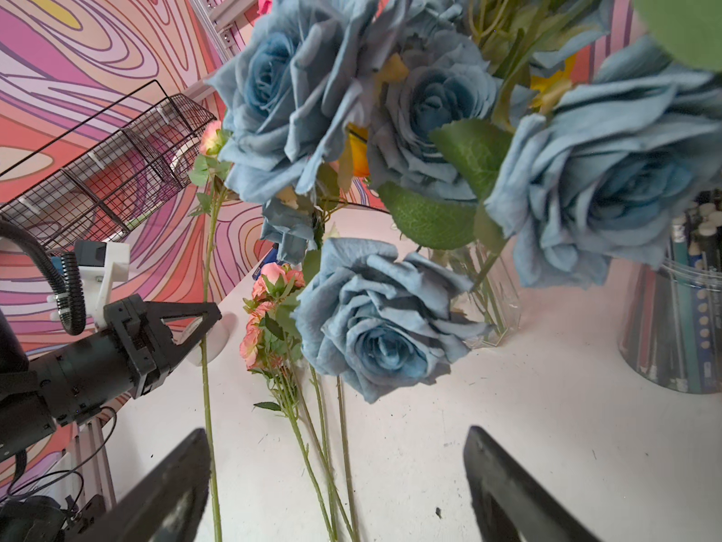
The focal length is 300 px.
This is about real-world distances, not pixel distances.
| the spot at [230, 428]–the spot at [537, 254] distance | 20.2 inches |
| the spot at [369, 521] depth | 12.8 inches |
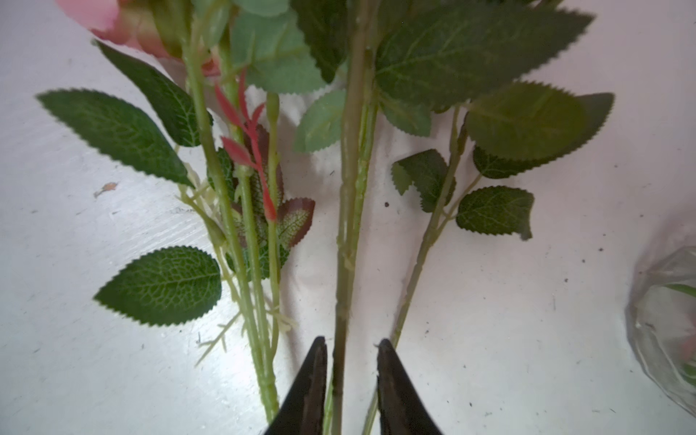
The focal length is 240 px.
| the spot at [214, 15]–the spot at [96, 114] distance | 1.7 inches |
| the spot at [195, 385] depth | 5.0 inches |
